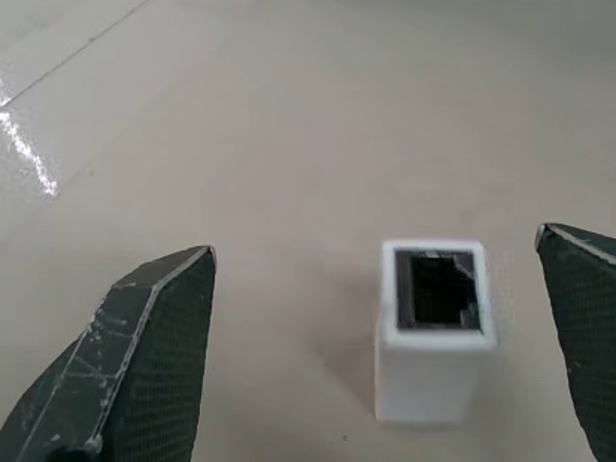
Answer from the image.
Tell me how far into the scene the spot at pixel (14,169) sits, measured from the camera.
Around 17.5 cm

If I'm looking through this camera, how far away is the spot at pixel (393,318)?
Around 10.0 cm

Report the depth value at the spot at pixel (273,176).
Around 16.6 cm

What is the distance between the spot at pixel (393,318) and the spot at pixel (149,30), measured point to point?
Around 16.1 cm

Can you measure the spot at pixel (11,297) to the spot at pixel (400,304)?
Around 10.0 cm

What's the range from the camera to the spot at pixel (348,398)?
Around 12.3 cm

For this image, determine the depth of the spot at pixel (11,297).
Around 14.7 cm

